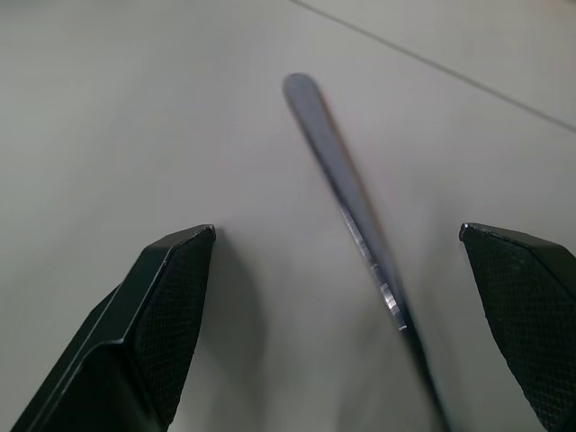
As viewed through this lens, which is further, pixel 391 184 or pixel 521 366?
pixel 391 184

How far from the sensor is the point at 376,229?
0.104 metres

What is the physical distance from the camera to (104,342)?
5.6 centimetres

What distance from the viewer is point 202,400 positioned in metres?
0.084

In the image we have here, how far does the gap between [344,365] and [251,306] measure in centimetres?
2.8

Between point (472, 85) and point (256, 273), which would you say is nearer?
point (256, 273)

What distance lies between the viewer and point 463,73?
0.485 ft

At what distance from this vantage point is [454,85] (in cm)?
14.4

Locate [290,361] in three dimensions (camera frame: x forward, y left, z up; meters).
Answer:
(0.089, -0.002, -0.037)

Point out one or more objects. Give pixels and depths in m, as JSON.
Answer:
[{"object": "slim silver metal spoon", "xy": [350, 208], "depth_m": 0.107}]

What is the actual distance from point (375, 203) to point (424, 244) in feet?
0.060

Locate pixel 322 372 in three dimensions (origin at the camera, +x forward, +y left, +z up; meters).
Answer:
(0.089, -0.010, -0.039)

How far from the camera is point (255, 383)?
0.087m

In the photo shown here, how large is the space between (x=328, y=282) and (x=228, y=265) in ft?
0.092

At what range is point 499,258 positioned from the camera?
0.272 feet

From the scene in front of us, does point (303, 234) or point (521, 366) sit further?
point (303, 234)

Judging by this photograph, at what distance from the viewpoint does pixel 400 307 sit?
0.095 m

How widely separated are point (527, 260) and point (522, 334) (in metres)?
0.016
